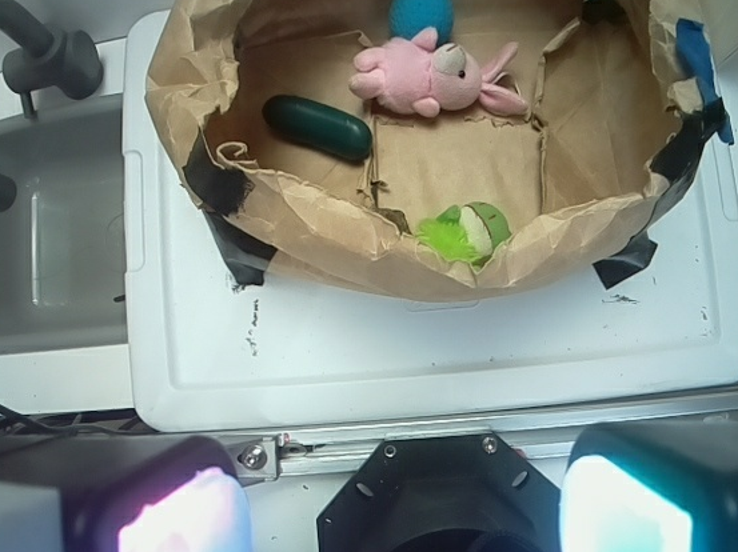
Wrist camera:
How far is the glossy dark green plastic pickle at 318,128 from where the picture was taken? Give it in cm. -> 26.8 cm.
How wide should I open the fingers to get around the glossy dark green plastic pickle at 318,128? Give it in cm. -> 2.8 cm.
